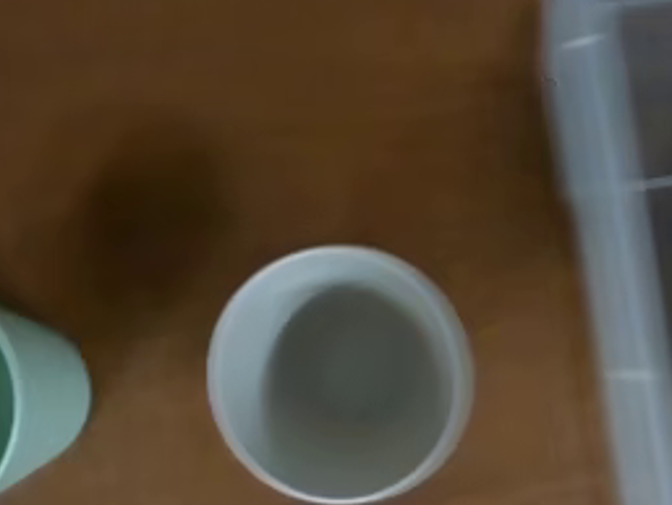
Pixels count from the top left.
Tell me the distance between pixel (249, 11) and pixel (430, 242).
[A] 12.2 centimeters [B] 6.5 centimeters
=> [A]
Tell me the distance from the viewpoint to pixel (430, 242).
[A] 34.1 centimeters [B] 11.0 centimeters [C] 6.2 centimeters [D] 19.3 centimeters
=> [A]
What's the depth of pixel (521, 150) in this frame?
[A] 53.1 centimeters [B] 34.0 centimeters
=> [B]
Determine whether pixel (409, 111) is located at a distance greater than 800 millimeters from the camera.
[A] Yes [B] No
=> [B]
